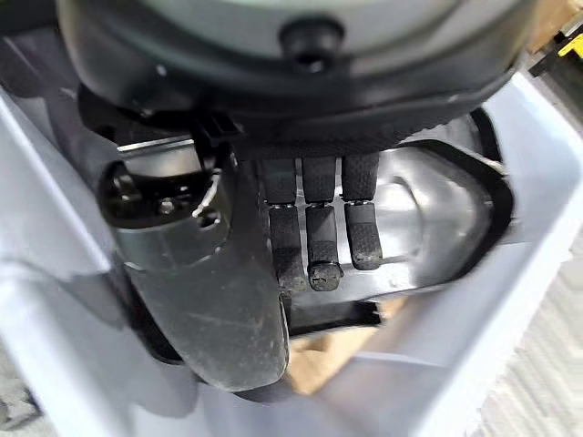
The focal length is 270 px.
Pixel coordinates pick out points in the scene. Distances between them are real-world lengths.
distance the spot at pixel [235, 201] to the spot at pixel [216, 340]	1.5 in
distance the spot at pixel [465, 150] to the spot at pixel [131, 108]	8.1 in
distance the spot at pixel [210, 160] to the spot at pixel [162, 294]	1.2 in
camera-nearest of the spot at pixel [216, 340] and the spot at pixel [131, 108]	the spot at pixel [131, 108]
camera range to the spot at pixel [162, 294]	2.3 in
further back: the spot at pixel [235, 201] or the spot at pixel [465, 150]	the spot at pixel [465, 150]
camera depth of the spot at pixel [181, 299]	2.4 in
